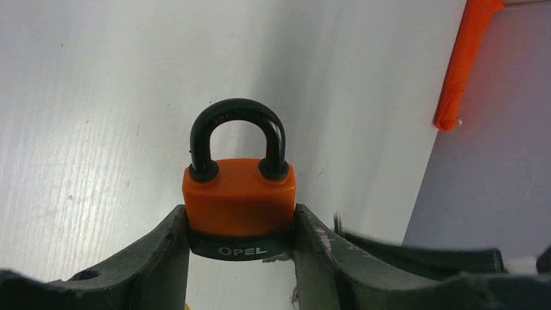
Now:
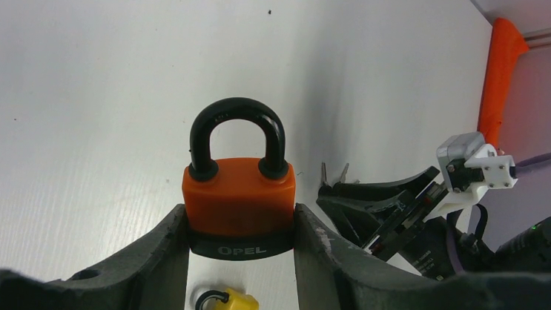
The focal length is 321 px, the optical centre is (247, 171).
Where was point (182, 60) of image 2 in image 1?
[76, 37]
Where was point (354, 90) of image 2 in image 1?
[313, 63]
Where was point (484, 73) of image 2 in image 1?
[456, 33]
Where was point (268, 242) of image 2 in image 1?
moved
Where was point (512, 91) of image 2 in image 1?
[479, 53]
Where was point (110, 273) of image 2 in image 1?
on the gripper
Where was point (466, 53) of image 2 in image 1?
[441, 11]
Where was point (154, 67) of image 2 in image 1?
[31, 49]
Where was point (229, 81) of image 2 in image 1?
[149, 63]
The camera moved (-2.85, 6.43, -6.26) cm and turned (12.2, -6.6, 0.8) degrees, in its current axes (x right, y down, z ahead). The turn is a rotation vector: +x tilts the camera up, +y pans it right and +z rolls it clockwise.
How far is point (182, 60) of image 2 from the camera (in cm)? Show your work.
In image 1: (76, 37)
Lens distortion: small
With the camera's turn undone = (76, 37) rotated by (-12.2, 6.6, -0.8) degrees = (128, 118)
Shift in y = 118 − 60 = 58 px
Pixels from centre = 118 − 171 = -53 px
Depth = (focal length × move down − pixels from centre × move ahead) / shift = (321 × 6.43 − (-53) × (-6.26)) / 58 = (2064.03 − 331.78) / 58 = 1732.25 / 58 = 29.9 cm
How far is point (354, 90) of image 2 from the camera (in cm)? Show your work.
In image 1: (313, 63)
Lens distortion: small
With the camera's turn undone = (313, 63) rotated by (-12.2, 6.6, -0.8) degrees = (348, 132)
Shift in y = 132 − 90 = 42 px
Pixels from centre = 132 − 171 = -39 px
Depth = (focal length × move down − pixels from centre × move ahead) / shift = (321 × 6.43 − (-39) × (-6.26)) / 42 = (2064.03 − 244.14) / 42 = 1819.89 / 42 = 43.3 cm
